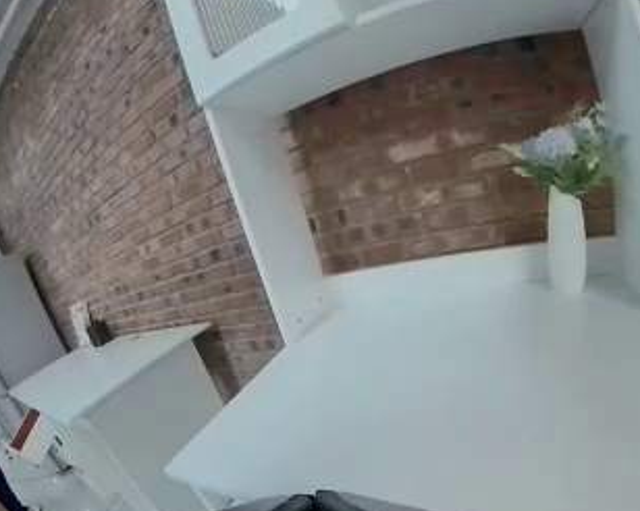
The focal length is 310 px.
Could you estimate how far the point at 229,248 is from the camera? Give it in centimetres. It's about 101.8 centimeters away.
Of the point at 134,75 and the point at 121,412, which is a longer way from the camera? That would be the point at 134,75.
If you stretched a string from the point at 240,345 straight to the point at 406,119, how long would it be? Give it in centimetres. My estimate is 91.0 centimeters.
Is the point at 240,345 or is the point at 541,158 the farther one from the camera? The more distant is the point at 240,345.
